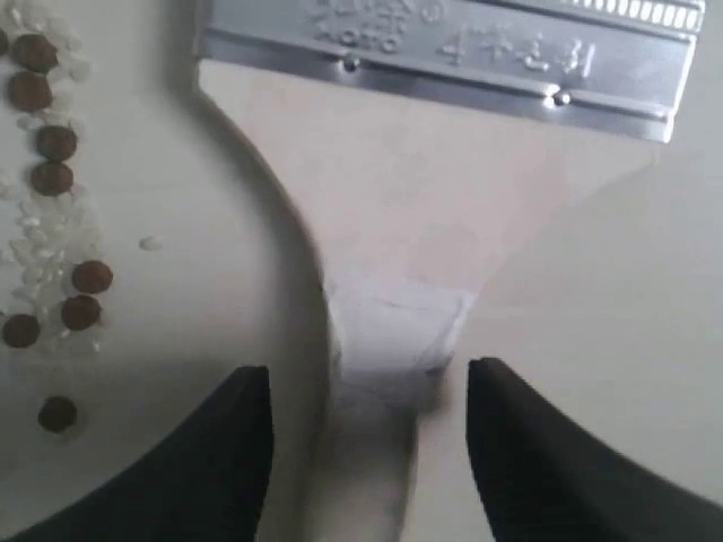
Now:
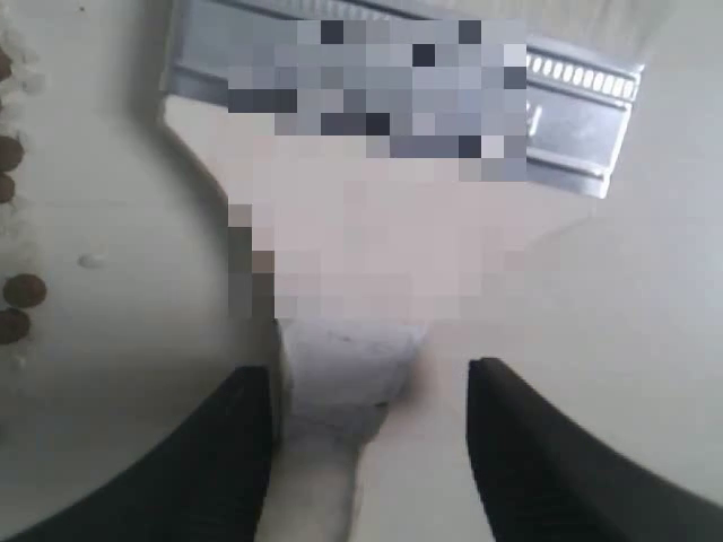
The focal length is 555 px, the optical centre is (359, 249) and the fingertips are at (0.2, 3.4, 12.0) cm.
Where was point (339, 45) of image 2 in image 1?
out of view
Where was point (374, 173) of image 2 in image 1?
[416, 127]
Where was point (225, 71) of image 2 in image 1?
[253, 28]
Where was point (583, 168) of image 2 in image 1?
[644, 110]
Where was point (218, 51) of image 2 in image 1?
[245, 8]
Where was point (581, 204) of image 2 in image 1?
[643, 150]
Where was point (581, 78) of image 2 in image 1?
[638, 10]
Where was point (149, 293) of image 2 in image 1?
[207, 271]
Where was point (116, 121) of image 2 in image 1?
[156, 96]
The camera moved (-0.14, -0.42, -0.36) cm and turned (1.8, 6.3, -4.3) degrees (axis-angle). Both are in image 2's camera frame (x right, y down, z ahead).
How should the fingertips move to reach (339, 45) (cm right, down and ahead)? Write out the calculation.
Same point in image 1: out of view, so can't triangulate
Estimated depth ≈ 10.4 cm
Right of the camera = (x − centre x) × depth ÷ focal length = (339 − 359) × 10.4 ÷ 555 = -0.4 cm
Down from the camera = (y − centre y) × depth ÷ focal length = (45 − 249) × 10.4 ÷ 555 = -3.8 cm
Offset = (right, down, depth) − fingertips = (-0.4, -3.8, 10.4) − (0.2, 3.4, 12.0) = (-0.6, -7.2, -1.6) cm
Between the fingers? no
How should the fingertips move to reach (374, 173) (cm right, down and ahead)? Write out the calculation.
Same point in image 1: (416, 127)
Lens distortion: small
Corrected for the turn = (416, 127) rotated by (-1.8, -6.3, 4.3) degrees = (363, 148)
Shift in y = 148 − 173 = -25 px
Pixels from centre = 148 − 249 = -101 px
Depth = (focal length × move down − pixels from centre × move ahead) ÷ shift = (555 × (-0.42) − (-101) × (-0.36)) ÷ (-25) = (-233.1 − 36.36) ÷ (-25) = -269.46 ÷ (-25) = 10.8 cm
Right of the camera = (x − centre x) × depth ÷ focal length = (374 − 359) × 10.8 ÷ 555 = 0.3 cm
Down from the camera = (y − centre y) × depth ÷ focal length = (173 − 249) × 10.8 ÷ 555 = -1.5 cm
Offset = (right, down, depth) − fingertips = (0.3, -1.5, 10.8) − (0.2, 3.4, 12.0) = (0.1, -4.9, -1.2) cm
Between the fingers? no
